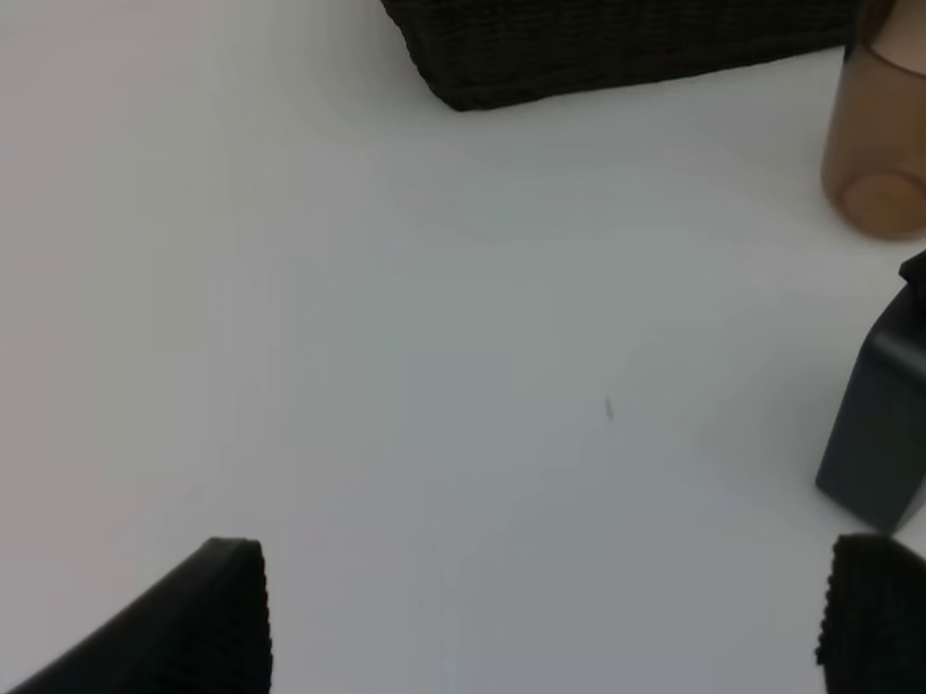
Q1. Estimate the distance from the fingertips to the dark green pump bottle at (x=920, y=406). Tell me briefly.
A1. It measures 198 mm.

